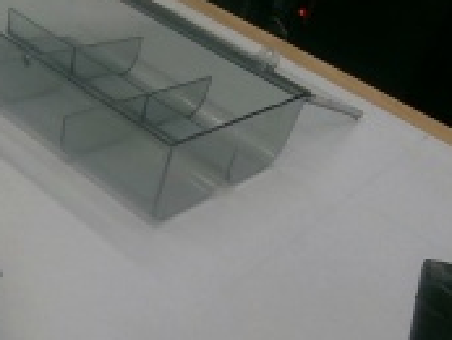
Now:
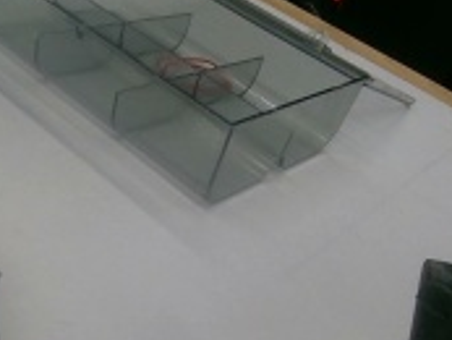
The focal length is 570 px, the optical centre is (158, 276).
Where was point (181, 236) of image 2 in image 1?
[129, 253]
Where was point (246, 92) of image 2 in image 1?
[197, 111]
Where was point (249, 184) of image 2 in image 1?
[197, 200]
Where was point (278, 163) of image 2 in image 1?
[225, 179]
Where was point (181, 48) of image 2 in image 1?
[133, 70]
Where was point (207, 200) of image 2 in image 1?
[155, 217]
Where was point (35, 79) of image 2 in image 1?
out of view
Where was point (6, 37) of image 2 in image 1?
out of view
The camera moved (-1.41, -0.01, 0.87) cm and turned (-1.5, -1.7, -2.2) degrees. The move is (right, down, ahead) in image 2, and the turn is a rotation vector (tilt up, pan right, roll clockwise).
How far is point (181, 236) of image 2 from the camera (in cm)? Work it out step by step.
Match in image 1: (129, 253)
Lens distortion: small
Without the rotation = (129, 253) rotated by (1.5, 1.7, 2.2) degrees = (147, 237)
Shift in x = 147 - 181 = -34 px
Pixels from centre = 147 - 158 = -11 px
Depth = (focal length * move right - pixels from centre * move ahead) / shift = (570 * (-1.41) - (-11) * 0.87) / (-34) = (-803.7 - (-9.57)) / (-34) = -794.13 / (-34) = 23.4 cm
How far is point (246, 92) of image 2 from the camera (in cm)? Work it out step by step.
Match in image 1: (197, 111)
Lens distortion: small
Without the rotation = (197, 111) rotated by (1.5, 1.7, 2.2) degrees = (221, 96)
Shift in x = 221 - 246 = -25 px
Pixels from centre = 221 - 158 = 63 px
Depth = (focal length * move right - pixels from centre * move ahead) / shift = (570 * (-1.41) - 63 * 0.87) / (-25) = (-803.7 - 54.81) / (-25) = -858.51 / (-25) = 34.3 cm
